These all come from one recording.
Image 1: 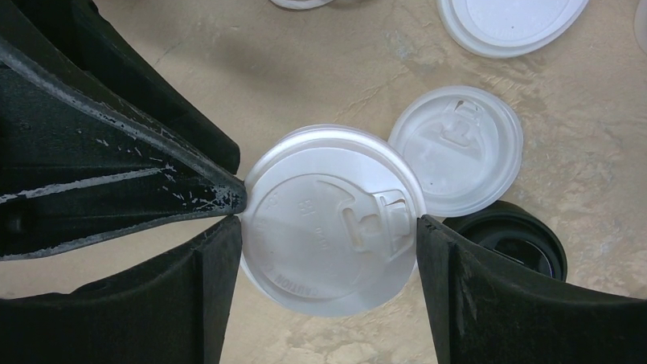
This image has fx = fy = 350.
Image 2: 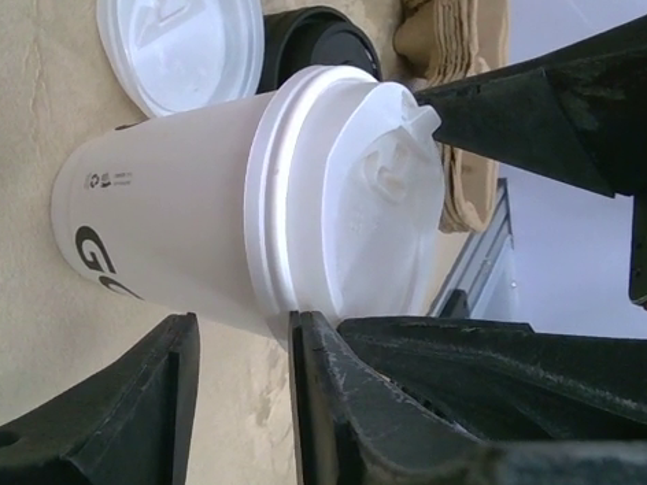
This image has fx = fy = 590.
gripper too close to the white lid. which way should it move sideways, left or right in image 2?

Right

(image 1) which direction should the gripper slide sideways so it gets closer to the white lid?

Right

